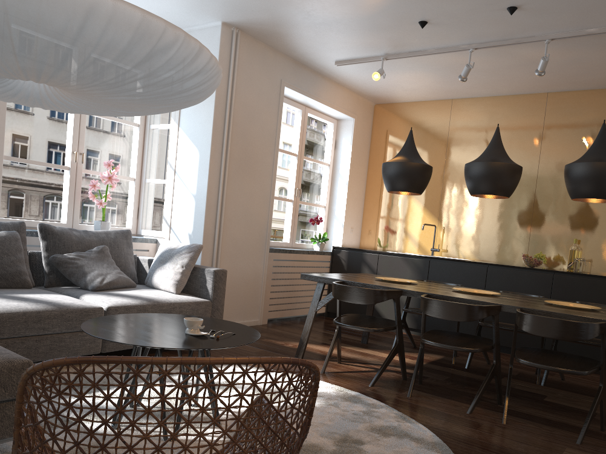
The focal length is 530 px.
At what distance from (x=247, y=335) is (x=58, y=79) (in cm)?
136

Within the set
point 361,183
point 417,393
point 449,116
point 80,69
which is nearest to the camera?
point 80,69

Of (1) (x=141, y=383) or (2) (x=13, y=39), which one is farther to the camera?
(1) (x=141, y=383)

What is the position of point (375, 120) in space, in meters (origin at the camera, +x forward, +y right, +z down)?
(7.16, 0.96, -1.39)

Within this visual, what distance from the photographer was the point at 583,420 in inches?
129

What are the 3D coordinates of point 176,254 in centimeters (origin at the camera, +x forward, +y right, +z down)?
(430, -101, 23)

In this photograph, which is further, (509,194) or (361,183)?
(361,183)

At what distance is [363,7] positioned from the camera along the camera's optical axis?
4.29 metres

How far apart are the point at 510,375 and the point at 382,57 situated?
3273 mm

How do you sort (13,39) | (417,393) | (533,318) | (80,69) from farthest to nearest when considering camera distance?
(417,393), (533,318), (80,69), (13,39)

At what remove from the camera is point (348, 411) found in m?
2.99

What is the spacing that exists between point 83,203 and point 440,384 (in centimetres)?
5111

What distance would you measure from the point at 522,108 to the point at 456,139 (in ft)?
2.61

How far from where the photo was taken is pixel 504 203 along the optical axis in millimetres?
6099

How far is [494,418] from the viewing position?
3.15 m

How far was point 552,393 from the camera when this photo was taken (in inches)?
153

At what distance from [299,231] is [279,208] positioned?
3176 mm

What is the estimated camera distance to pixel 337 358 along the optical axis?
4.16 m

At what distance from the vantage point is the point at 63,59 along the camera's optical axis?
1779 millimetres

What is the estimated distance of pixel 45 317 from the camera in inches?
122

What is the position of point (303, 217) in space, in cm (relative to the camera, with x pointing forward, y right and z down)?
(5296, 3, -93)

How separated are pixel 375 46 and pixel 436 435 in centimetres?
362
